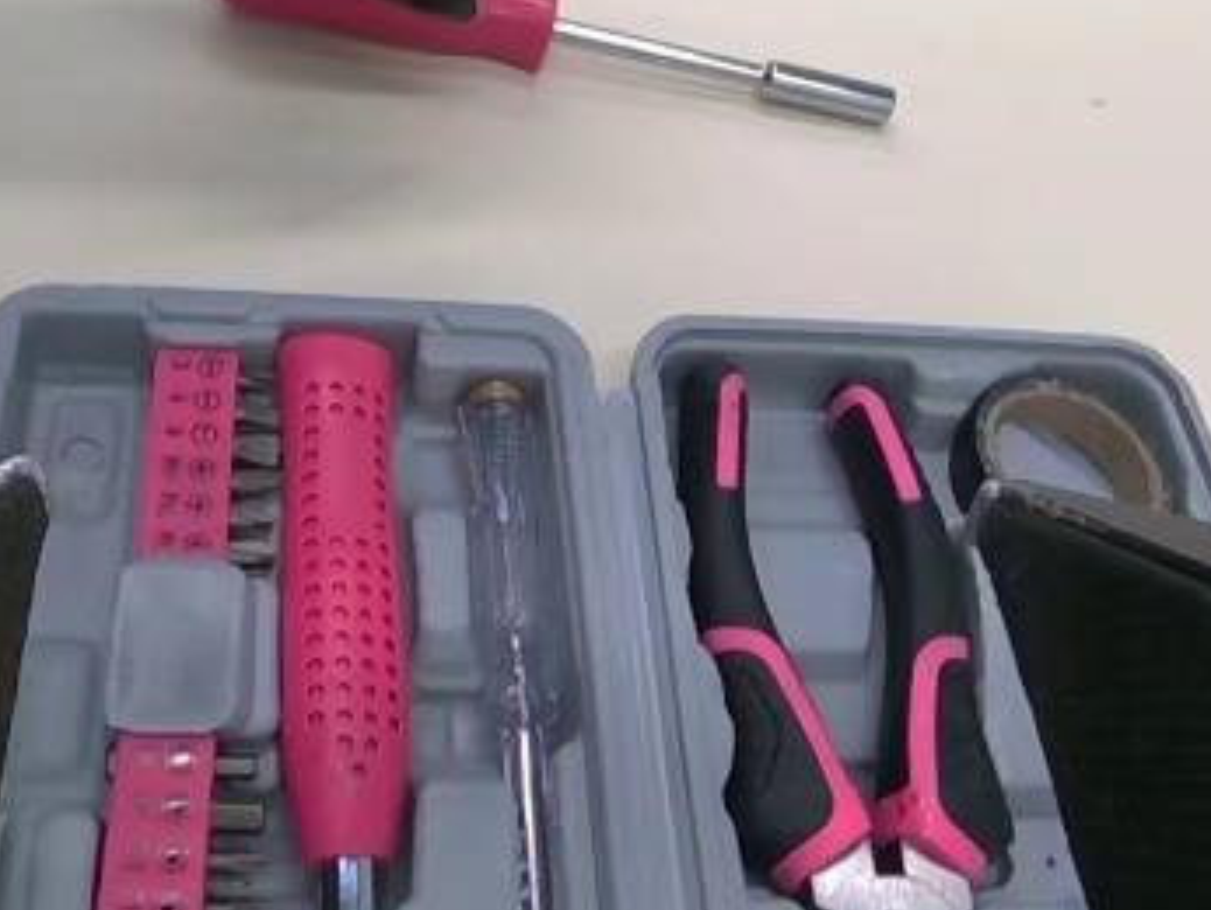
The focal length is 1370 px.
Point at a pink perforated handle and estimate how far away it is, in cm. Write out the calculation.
Pixel: (348, 729)
Edges: (283, 598), (399, 597)
Size in pixels = sqrt((399 - 283)^2 + (598 - 597)^2) = 116 px
True size ≈ 2.0 cm
Depth = focal length * true size / size in pixels = 1370 * 2.0 / 116 = 23.6 cm
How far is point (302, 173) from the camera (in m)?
0.31
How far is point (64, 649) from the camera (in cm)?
23.9
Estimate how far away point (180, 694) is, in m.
0.23
